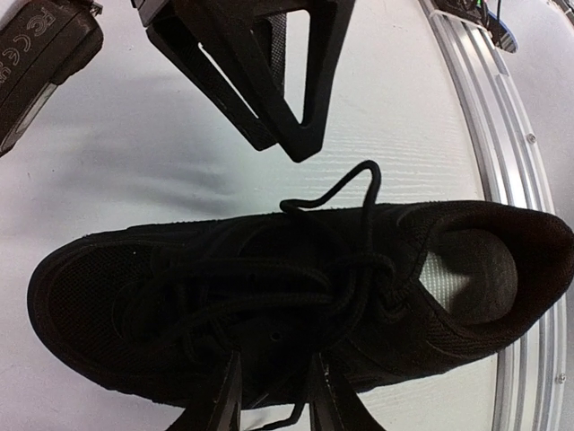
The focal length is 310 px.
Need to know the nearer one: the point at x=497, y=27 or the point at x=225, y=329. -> point at x=225, y=329
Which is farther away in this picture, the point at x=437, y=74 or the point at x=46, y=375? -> point at x=437, y=74
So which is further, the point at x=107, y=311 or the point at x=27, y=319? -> point at x=27, y=319
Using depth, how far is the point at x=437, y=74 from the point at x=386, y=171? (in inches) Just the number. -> 5.6
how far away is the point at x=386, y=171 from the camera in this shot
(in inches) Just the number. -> 8.6
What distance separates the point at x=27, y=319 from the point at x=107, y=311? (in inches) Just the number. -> 4.7
